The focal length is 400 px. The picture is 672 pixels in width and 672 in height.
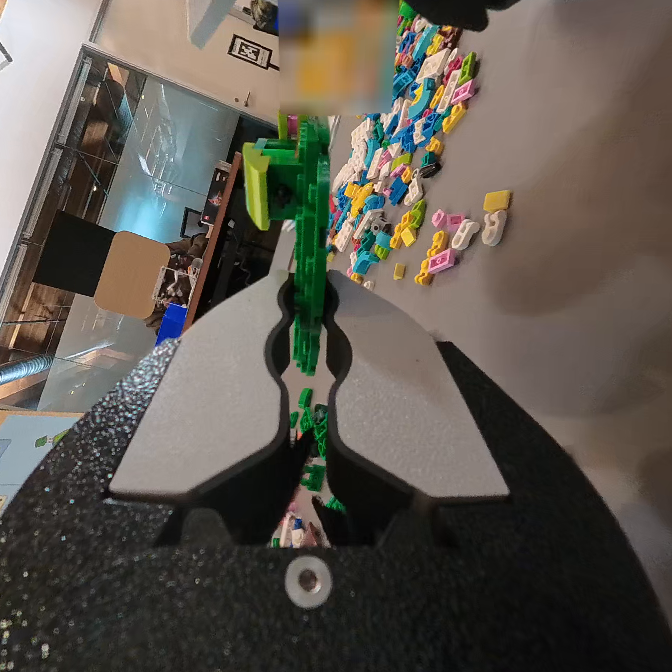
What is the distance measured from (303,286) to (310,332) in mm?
14

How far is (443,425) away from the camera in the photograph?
0.078 m

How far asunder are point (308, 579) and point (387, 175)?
0.289 metres

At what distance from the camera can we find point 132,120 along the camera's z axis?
11.453 feet

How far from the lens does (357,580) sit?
53mm

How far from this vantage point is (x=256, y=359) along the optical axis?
0.292ft

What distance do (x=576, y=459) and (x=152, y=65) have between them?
4.664 m

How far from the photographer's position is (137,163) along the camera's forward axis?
11.610 ft

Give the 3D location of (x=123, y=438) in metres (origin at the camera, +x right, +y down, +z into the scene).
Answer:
(-0.038, 0.018, 0.070)

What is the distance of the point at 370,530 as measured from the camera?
18.1cm

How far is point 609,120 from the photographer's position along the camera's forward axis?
135 millimetres

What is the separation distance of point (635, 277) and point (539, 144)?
0.248 feet

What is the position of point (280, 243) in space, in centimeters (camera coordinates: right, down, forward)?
(-9.9, -16.1, 67.0)

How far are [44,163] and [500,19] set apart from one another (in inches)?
167.38

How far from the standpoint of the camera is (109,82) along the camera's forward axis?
133.92 inches

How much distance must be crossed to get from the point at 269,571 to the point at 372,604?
0.013 m

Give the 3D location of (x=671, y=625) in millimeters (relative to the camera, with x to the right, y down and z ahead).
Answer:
(68, 59, 94)

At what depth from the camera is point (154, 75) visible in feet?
11.284
